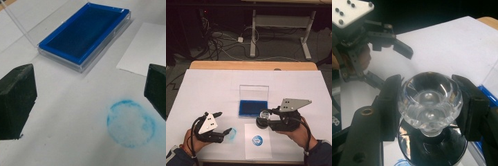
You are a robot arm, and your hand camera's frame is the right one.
[request] Can you estimate how far the point at (456,155) is from the point at (494,8)?
A. 1.534 m B. 0.378 m C. 0.962 m D. 0.603 m
[reply] A
[request] Can you estimate how far the point at (335,128) is from the point at (356,91)?
A. 0.089 m B. 0.381 m C. 0.234 m D. 0.144 m
[reply] A
[request] Can you estimate how far the point at (480,14) is from the point at (368,60)?
A. 1.449 m B. 0.362 m C. 0.725 m
[reply] A
